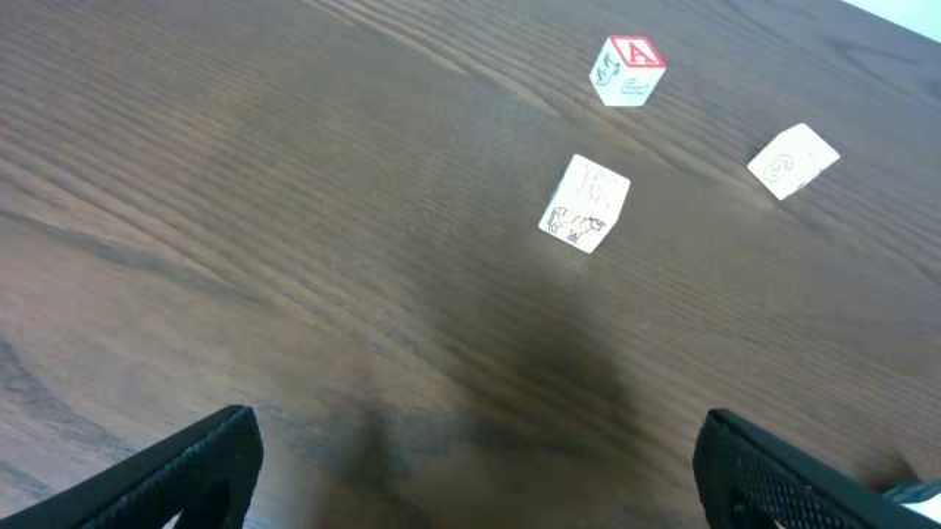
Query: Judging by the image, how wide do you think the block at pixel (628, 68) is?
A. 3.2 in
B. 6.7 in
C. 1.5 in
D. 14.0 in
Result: C
